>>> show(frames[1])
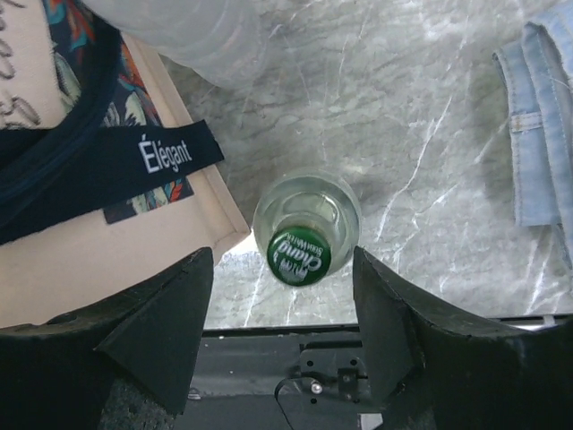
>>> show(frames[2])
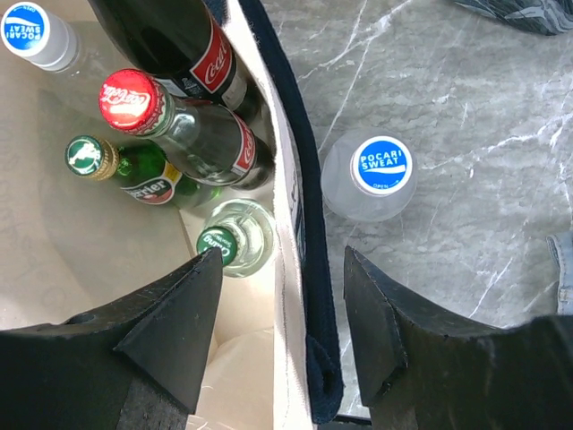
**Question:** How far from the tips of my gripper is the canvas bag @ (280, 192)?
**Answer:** About 2.8 centimeters.

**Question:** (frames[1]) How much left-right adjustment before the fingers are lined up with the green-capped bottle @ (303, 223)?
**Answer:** Right: 1.0 centimeters.

